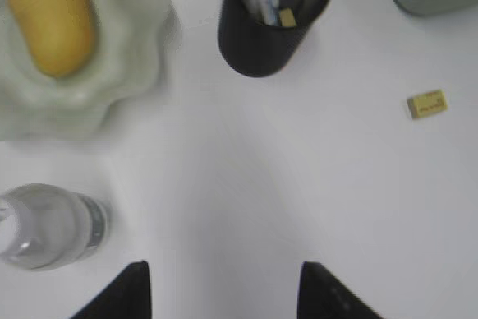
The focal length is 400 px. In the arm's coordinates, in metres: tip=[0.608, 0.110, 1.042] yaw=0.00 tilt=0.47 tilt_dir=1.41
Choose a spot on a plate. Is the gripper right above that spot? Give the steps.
Plate: at (129, 78)
Where the gripper would land: (197, 246)
Offset right in the picture ≈ -0.061 m
Offset up in the picture ≈ 0.145 m
Picture right, in the arm's axes = (cos(yaw), sin(yaw)) = (cos(0.00), sin(0.00)) = (1.000, 0.000)
Picture up, in the arm's axes = (-sin(yaw), cos(yaw)) = (0.000, 1.000)
Move = offset right · picture right + offset up · picture up = -0.061 · (1.000, 0.000) + 0.145 · (0.000, 1.000) = (-0.061, 0.145) m
Target = tip + move = (0.608, 0.110) + (-0.061, 0.145) = (0.547, 0.255) m
Distance to move = √((-0.061)² + 0.145²) = 0.157 m
Lined up (within 0.02 m)? 0.157 ≥ 0.02, so no
